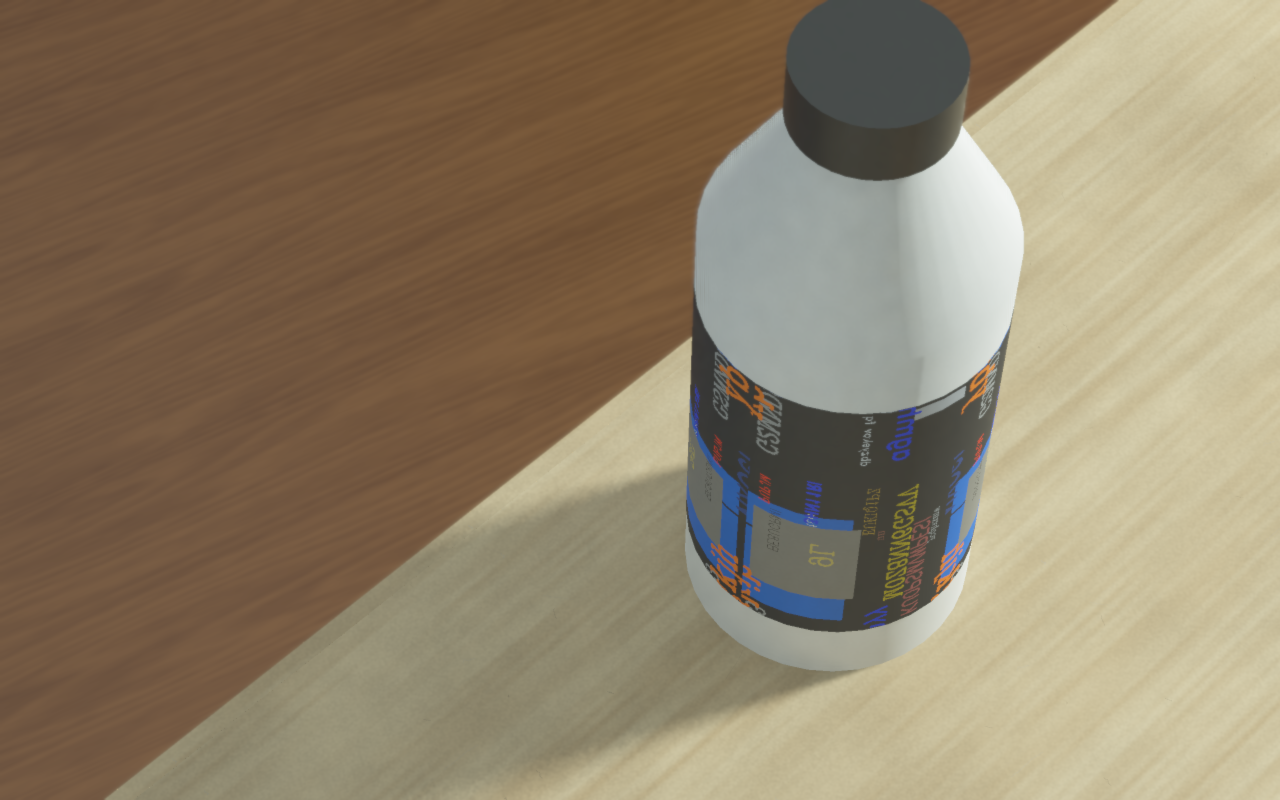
### What's the distance to the bottle at [848, 346] from the camera position? Answer in a sentence.
It's 50.2 cm away.

### Who's closer to the camera, pixel [202, 214] or pixel [895, 224]? Answer in a sentence.
Pixel [895, 224] is closest.

### What's the distance from my viewpoint to pixel [825, 139]? Answer in a sentence.
It's roughly 48.2 cm from the lens.

### Estimate, in the real 3D scene, the distance from pixel [719, 353] to the bottle at [848, 346]. Tell me briefly.
Around 3.0 cm.

### delta depth pixel [389, 451] vs pixel [1104, 511]? Tell me briefly.
About 151.1 cm further away.

### From this vantage point, how far off is pixel [857, 412]? Tell me briefly.
Estimated at 51.5 cm.

